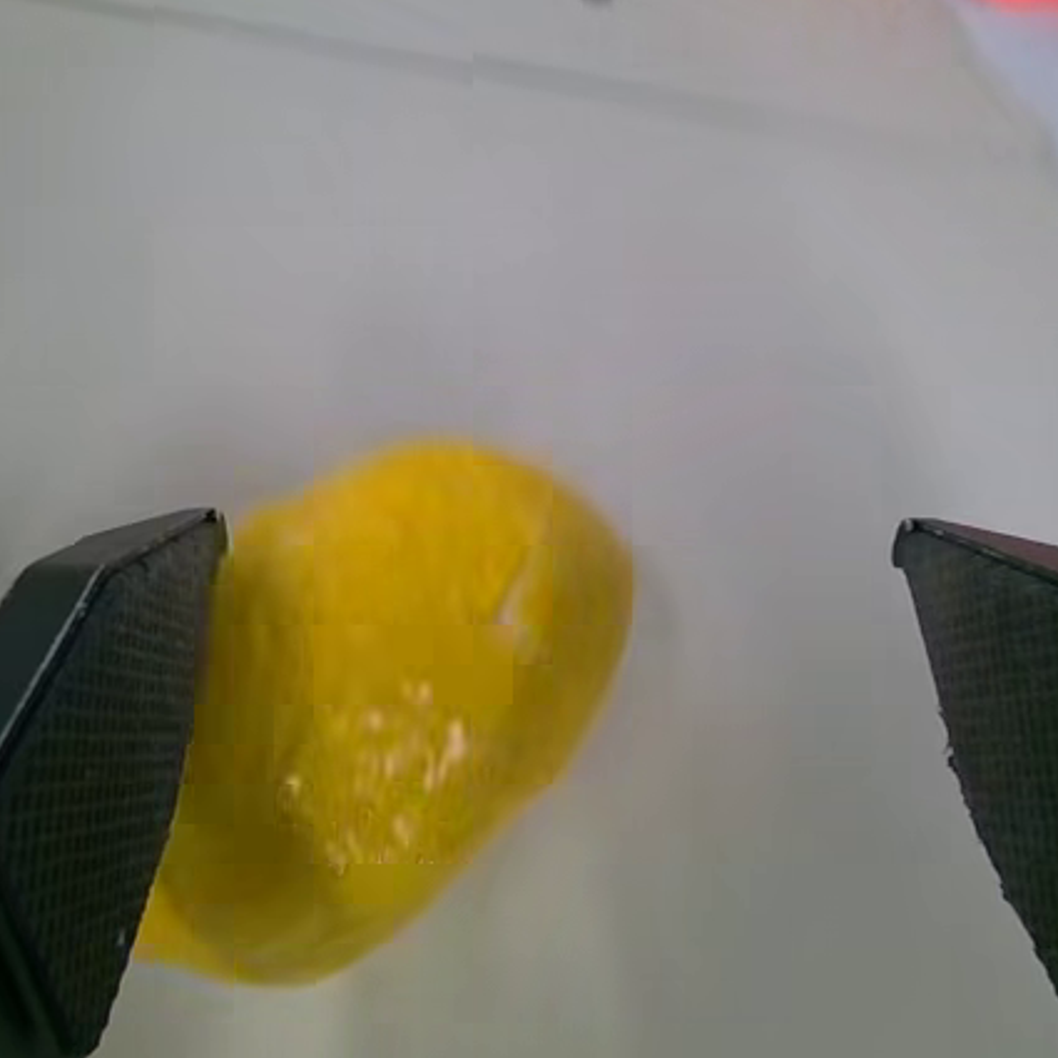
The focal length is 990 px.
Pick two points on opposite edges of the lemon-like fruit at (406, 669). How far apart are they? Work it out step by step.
True span ~ 6.1 cm
Edges: (331, 973), (463, 444)
Span in pixels = sqrt((463 - 331)**2 + (973 - 444)**2) = 545 px
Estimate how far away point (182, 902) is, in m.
0.094
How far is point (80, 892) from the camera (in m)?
0.067
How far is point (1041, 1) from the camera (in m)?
0.354
